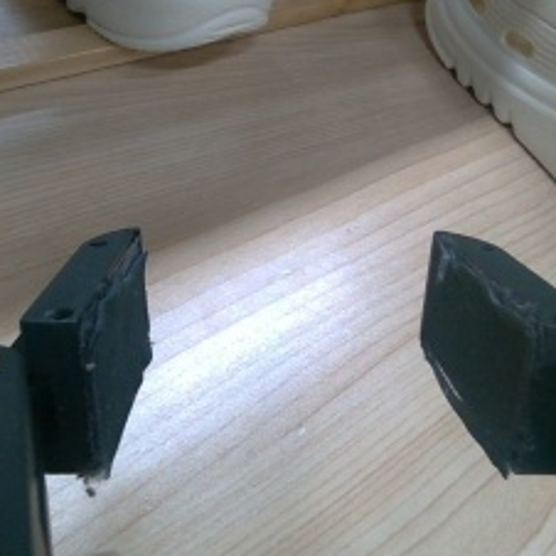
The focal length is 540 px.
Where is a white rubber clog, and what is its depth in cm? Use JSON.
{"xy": [153, 15], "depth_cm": 21.4}
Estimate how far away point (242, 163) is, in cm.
22.1
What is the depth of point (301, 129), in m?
0.242
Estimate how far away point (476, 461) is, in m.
0.168
